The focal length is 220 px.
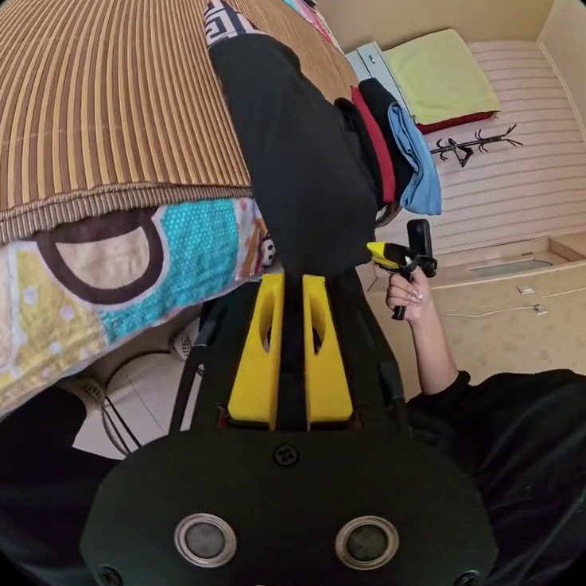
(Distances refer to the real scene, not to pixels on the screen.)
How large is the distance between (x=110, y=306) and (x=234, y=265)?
0.125 m

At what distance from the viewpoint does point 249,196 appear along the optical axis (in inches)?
8.60

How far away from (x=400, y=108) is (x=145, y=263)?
2.380 ft

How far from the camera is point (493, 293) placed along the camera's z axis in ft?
4.047

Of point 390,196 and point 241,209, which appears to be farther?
point 390,196

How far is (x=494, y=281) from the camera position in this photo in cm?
136.3

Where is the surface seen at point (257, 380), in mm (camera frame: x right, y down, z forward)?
(-12, 29, 72)

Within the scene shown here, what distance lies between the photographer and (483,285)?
1391 mm

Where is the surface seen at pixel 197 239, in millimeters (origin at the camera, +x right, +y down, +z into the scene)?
(-80, -44, 173)

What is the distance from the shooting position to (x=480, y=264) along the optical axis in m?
2.036

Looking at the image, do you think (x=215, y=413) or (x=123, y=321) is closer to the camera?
(x=215, y=413)

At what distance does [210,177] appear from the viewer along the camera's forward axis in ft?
0.563

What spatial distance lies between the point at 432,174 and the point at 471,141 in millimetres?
2145

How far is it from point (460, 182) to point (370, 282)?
1.670m

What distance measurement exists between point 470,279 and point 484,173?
132.8cm

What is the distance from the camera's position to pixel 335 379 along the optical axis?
73 millimetres

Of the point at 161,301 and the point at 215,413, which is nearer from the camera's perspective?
the point at 215,413

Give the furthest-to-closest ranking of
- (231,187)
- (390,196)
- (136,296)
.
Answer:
(390,196) > (231,187) > (136,296)

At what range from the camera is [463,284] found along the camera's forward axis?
1.547 m

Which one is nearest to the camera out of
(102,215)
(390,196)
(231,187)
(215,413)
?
(215,413)

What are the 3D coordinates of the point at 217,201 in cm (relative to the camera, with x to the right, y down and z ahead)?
(-6.8, -8.0, 18.2)

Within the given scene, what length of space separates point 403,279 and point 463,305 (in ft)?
4.426

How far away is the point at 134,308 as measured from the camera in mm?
143
